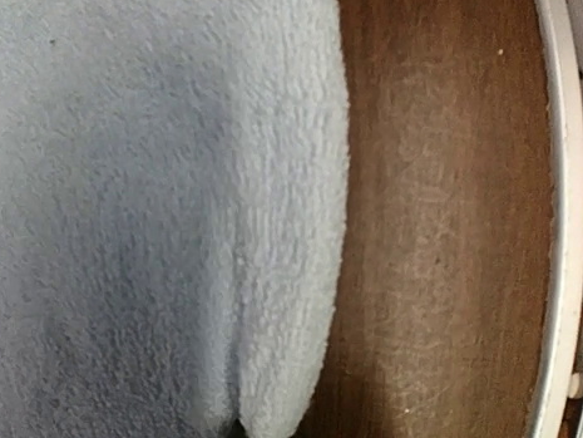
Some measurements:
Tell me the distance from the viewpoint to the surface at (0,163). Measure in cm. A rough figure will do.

~9 cm

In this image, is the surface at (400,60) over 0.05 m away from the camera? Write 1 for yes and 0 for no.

1

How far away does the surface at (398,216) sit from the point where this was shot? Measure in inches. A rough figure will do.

~4 in

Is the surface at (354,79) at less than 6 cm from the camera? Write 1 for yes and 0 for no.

0

